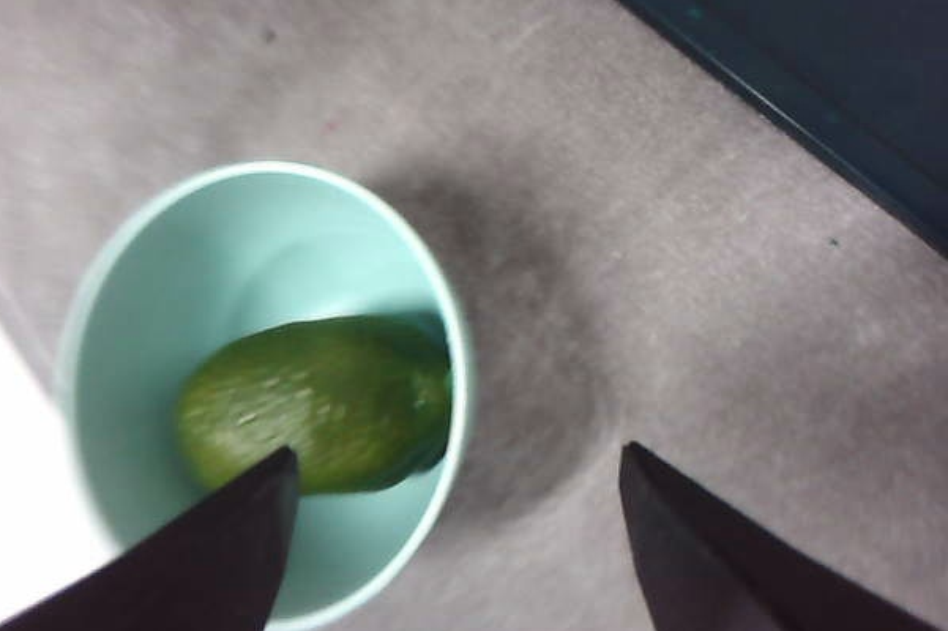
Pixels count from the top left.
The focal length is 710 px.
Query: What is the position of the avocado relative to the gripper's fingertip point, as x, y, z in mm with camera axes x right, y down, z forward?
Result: (-36, -3, 59)
